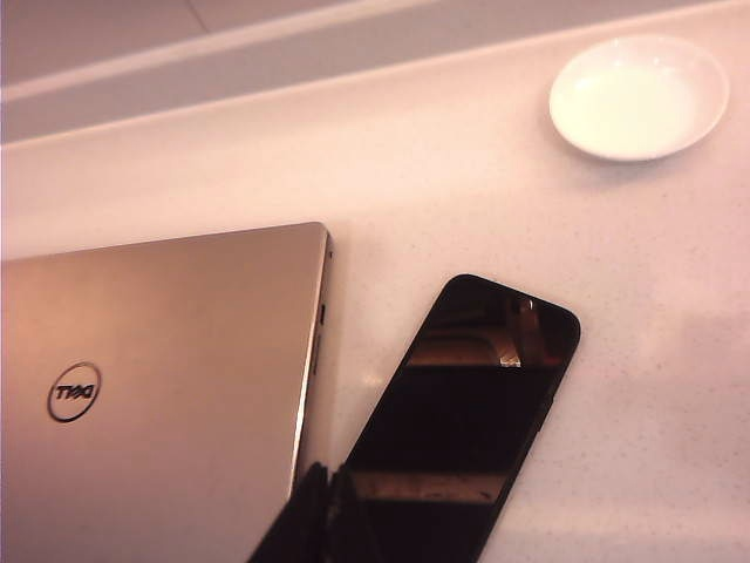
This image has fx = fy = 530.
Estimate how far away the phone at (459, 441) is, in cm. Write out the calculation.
True size ≈ 8.1 cm
Endpoints: (377, 402), (519, 470)
Size in the image = √((519 − 377)² + (470 − 402)²) = 157 px
Depth = focal length × true size ÷ size in the image = 530 × 8.1 ÷ 157 = 27.3 cm
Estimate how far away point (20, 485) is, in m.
0.32
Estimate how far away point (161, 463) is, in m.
0.30
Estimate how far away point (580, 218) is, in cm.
32.6
